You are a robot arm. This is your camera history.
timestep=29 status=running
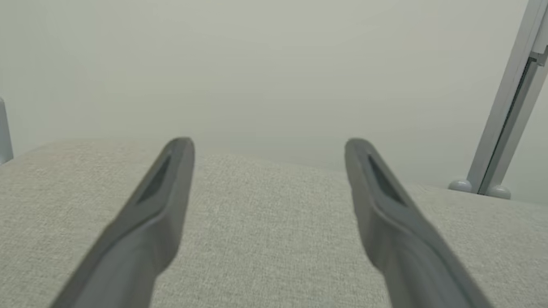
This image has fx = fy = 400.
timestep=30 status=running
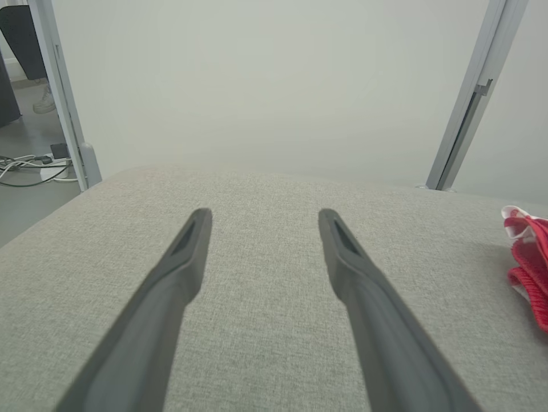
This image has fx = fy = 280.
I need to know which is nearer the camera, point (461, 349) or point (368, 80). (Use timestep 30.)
point (461, 349)
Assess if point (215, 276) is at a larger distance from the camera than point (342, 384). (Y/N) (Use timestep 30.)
Y
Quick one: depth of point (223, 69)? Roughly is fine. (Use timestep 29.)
733 mm
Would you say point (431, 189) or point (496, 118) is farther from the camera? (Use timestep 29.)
point (496, 118)
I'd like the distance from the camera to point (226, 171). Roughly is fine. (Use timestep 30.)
454 mm
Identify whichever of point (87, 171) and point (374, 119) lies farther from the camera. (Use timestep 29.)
point (374, 119)
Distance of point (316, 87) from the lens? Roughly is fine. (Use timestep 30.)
644 mm
